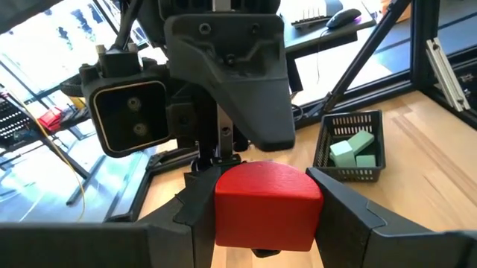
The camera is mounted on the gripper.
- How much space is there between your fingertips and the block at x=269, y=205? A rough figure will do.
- 26 millimetres
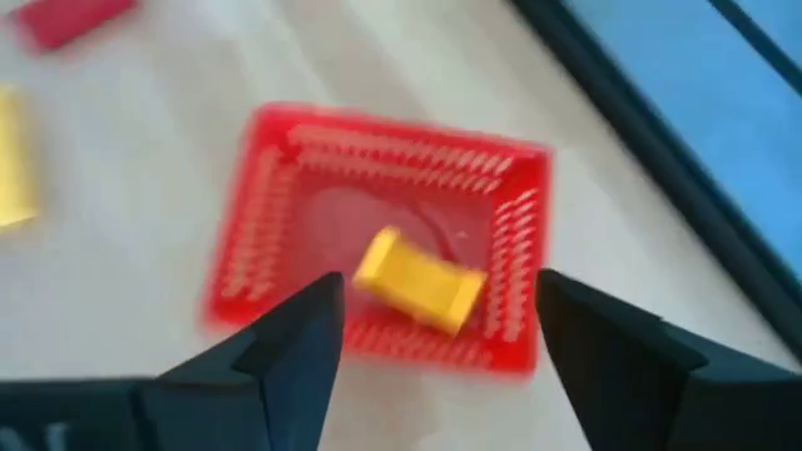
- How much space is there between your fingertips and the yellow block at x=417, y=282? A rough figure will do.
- 104 millimetres
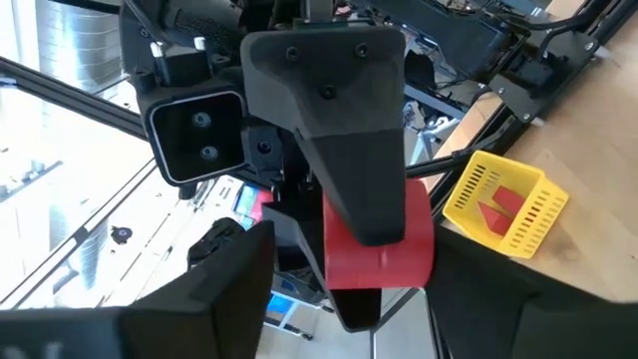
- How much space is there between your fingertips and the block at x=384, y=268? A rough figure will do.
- 24 millimetres
